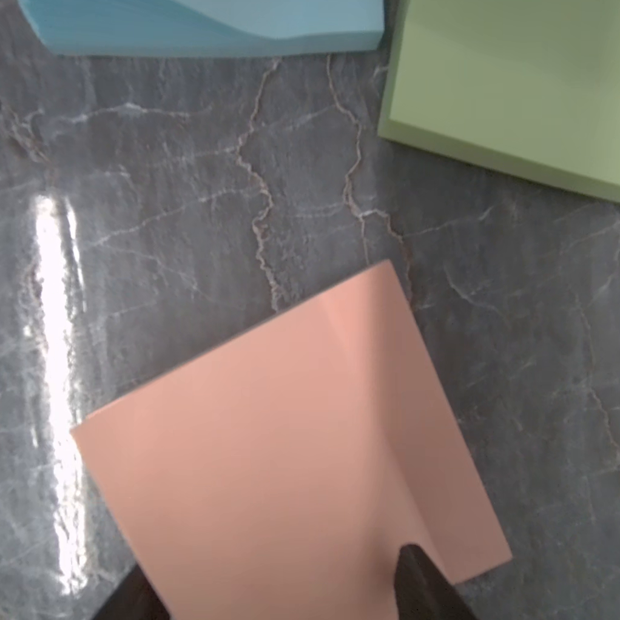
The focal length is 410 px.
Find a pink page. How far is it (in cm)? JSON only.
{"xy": [349, 461], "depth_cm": 9.5}
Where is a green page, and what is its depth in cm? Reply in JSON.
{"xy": [546, 82], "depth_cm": 9.8}
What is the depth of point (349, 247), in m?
0.108
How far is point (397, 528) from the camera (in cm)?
10.0
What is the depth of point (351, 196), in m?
0.107
